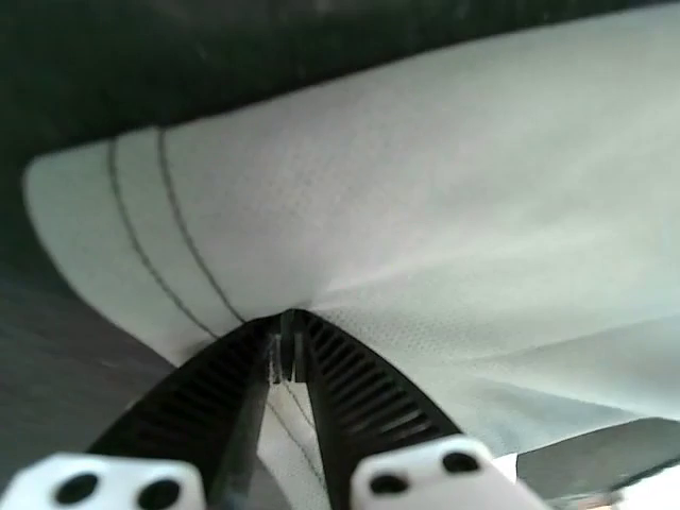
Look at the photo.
Between the stitched hem located at (137, 245) and pixel (429, 303), the greater distance from the camera belongs to pixel (429, 303).
The grey cloth located at (425, 213) lies at roughly 10.9cm from the camera.
Of pixel (147, 320) and pixel (436, 385), the one nearer the lens is pixel (147, 320).
The range from the camera to pixel (401, 169) is 10.1cm.
Measured in 3D, the distance from the grey cloth located at (425, 213) to the stitched hem located at (137, 245) is 6.3cm.
The distance separating pixel (445, 390) and pixel (429, 303) is roughly 4.1cm.
